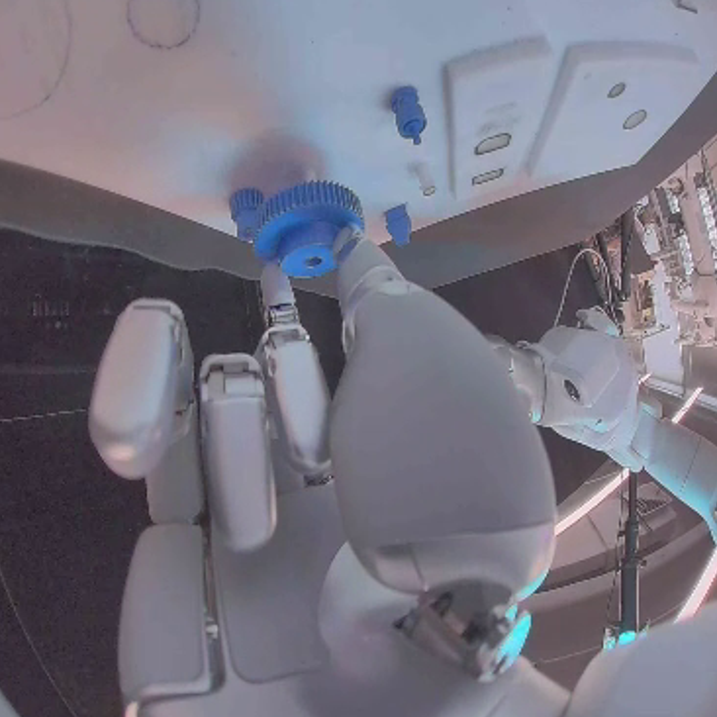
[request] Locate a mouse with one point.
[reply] Not in frame.
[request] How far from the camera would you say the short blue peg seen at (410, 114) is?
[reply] 9.5 cm.
